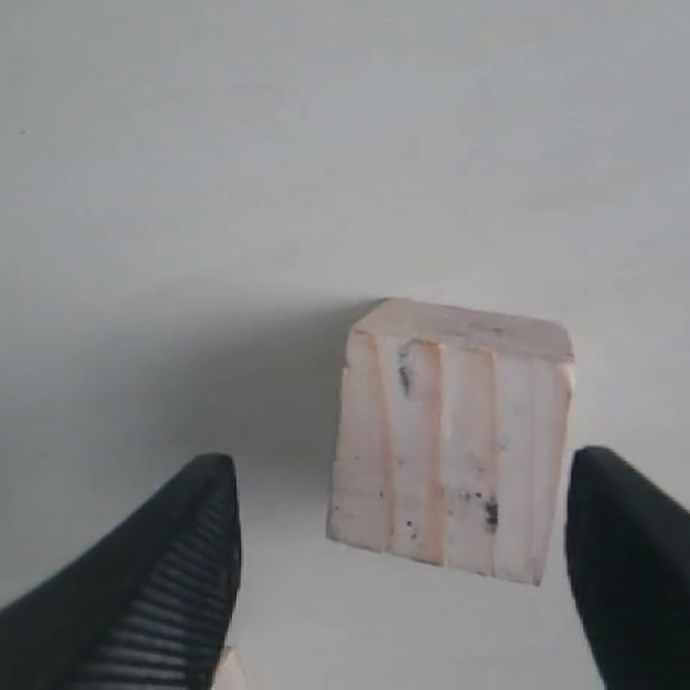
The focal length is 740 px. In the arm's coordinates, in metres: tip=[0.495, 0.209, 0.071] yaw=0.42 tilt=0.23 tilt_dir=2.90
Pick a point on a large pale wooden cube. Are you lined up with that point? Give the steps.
Large pale wooden cube: pixel (454, 392)
Where the gripper would land: (432, 414)
Offset right in the image ≈ 0.004 m
Offset up in the image ≈ 0.005 m
Image right, in the arm's axes = (cos(yaw), sin(yaw)) = (cos(0.42), sin(0.42)) = (0.913, 0.408)
Image up, in the arm's axes = (-sin(yaw), cos(yaw)) = (-0.408, 0.913)
Move = offset right · image right + offset up · image up = 0.004 · (0.913, 0.408) + 0.005 · (-0.408, 0.913) = (0.002, 0.006) m
New position = tip + move = (0.495, 0.209) + (0.002, 0.006) = (0.497, 0.215) m
Distance to move = √(0.002² + 0.006²) = 0.006 m
Lined up (within 0.02 m)? 0.006 < 0.02, so yes
